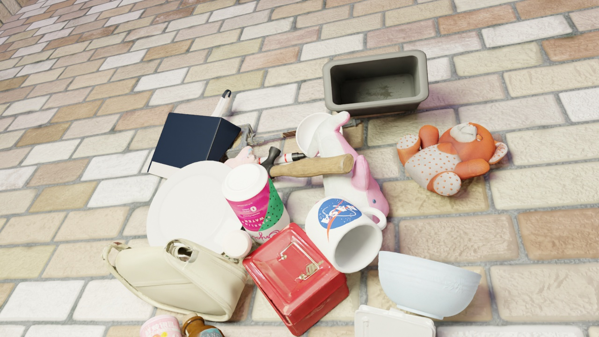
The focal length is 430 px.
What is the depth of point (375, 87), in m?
0.85
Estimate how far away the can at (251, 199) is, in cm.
81.2
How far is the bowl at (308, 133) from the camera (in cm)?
96.4
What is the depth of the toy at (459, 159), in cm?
81.3
